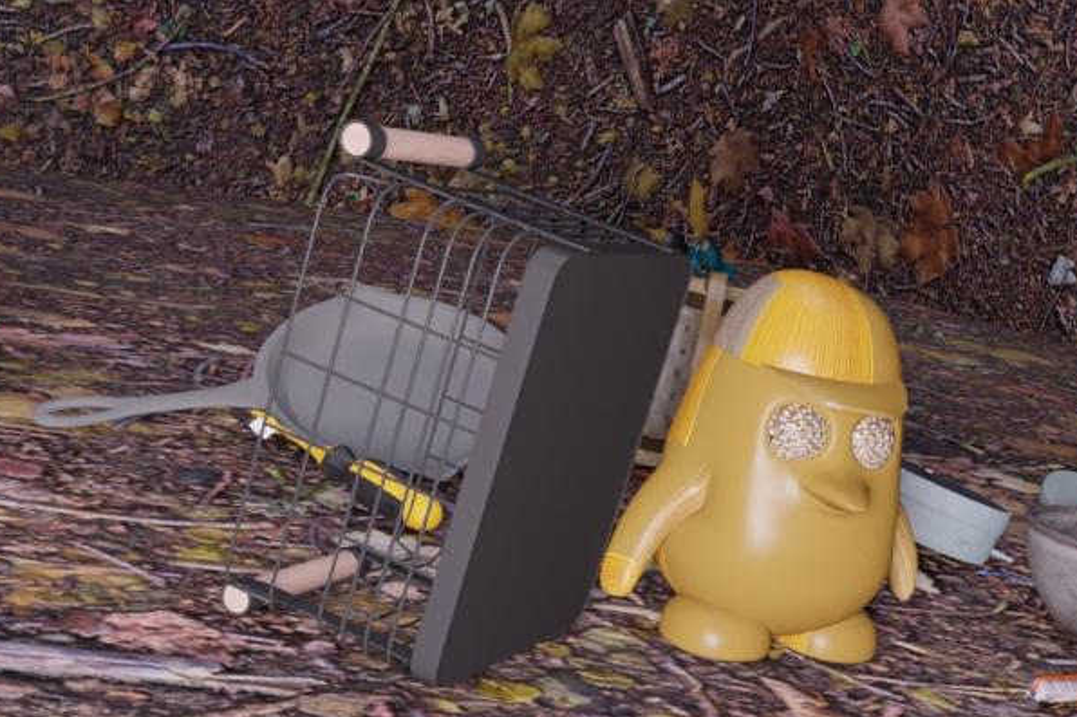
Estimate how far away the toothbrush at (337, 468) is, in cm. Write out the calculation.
Edge pixels: (252, 411), (439, 523)
Real size parallel to the image plane ~ 13.8 cm
Size in the image = sqrt((439 - 252)**2 + (523 - 411)**2) = 218 px
Focal length ~ 1660 px
Depth = focal length * real size / size in the image = 1660 * 13.8 / 218 = 105.1 cm
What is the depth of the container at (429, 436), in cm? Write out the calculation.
Edge pixels: (476, 139), (308, 616)
Real size parallel to the image plane ~ 24.2 cm
Size in the image = sqrt((476 - 308)**2 + (616 - 139)**2) = 506 px
Depth = focal length * real size / size in the image = 1660 * 24.2 / 506 = 79.4 cm
